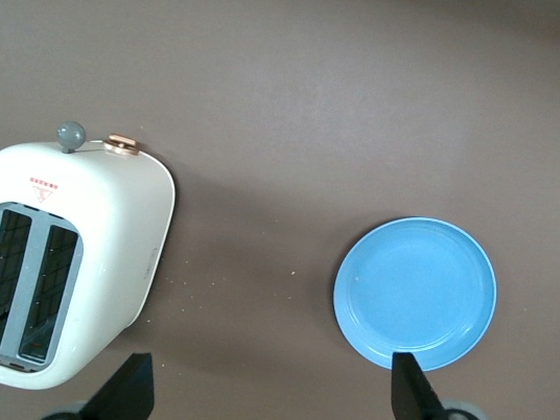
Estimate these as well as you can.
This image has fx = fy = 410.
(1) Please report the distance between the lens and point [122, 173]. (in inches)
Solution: 15.4
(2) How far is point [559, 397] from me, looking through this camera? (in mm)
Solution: 526
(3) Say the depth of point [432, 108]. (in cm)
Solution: 48.0
